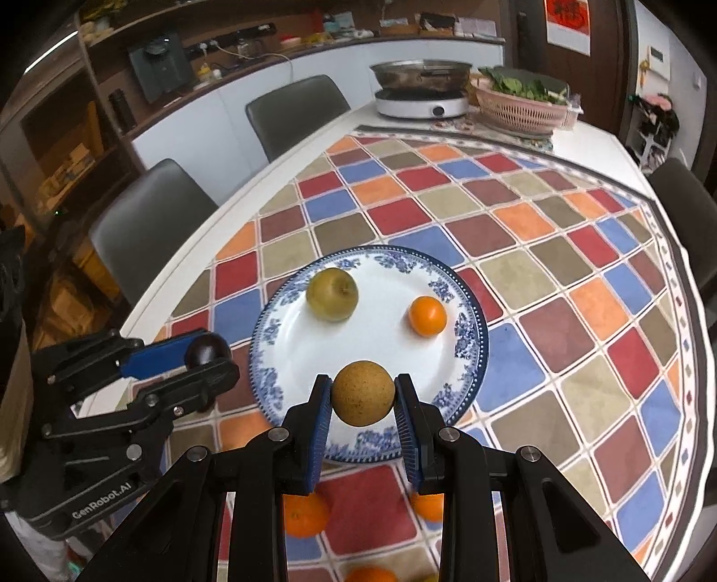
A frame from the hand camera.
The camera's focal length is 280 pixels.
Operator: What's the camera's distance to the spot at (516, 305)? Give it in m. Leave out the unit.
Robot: 0.244
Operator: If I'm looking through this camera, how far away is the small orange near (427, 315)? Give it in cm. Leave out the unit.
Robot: 22.5
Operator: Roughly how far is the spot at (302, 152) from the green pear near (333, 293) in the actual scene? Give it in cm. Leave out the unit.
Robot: 46.0
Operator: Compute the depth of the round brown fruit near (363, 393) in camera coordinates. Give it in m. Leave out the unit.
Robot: 0.105
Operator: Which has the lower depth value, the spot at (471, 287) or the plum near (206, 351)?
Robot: plum near (206, 351)
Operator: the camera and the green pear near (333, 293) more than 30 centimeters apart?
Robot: no
